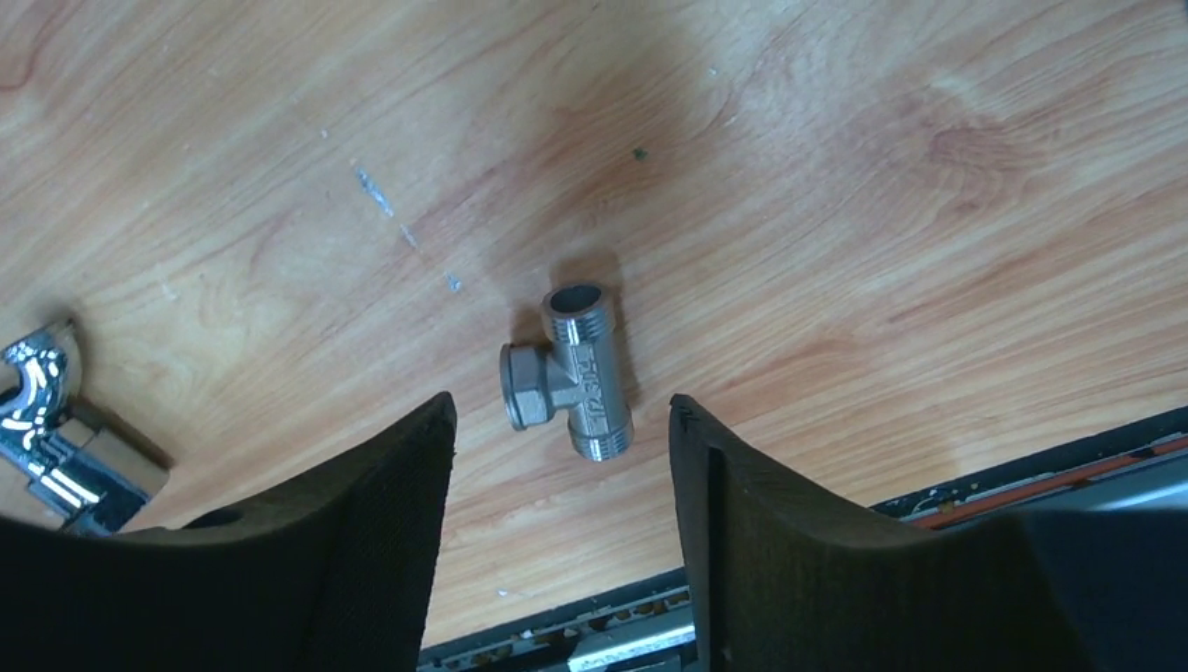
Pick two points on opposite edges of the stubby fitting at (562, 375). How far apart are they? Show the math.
Real size ≈ 3.3 cm
Edge pixels: (501, 386), (618, 367)
Apparent size = sqrt((618 - 501)^2 + (386 - 367)^2) = 119 px
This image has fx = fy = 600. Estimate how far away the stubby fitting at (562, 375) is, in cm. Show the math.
Distance = focal length * real size / apparent size = 600 * 3.3 / 119 = 16.6 cm
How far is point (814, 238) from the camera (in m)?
0.161
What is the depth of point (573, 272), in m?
0.171
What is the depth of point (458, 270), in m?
0.173
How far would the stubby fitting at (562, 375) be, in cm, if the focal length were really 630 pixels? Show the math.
Distance = focal length * real size / apparent size = 630 * 3.3 / 119 = 17.5 cm
